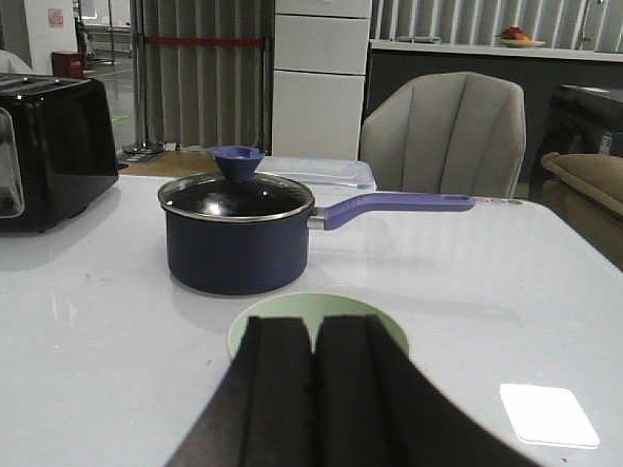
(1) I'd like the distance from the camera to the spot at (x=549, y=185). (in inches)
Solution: About 67.5 in.
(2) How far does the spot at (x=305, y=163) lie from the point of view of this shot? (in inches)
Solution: Around 30.7 in.
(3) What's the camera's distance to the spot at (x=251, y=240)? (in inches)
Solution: 20.4 in.
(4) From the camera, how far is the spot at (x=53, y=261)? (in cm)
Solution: Around 60.1 cm.
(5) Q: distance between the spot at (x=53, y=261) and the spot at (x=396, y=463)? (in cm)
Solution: Straight line: 61.0 cm.
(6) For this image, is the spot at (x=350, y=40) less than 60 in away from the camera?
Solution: No
